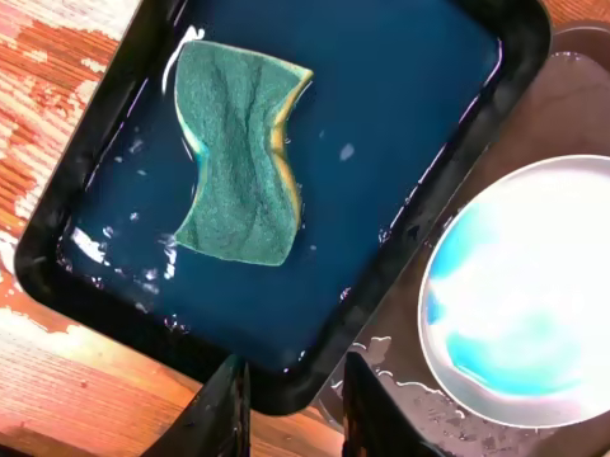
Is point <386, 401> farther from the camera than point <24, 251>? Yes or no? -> No.
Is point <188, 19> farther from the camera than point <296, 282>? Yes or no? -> No.
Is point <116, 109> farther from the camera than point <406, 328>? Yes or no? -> No.
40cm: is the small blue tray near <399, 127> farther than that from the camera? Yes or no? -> No.
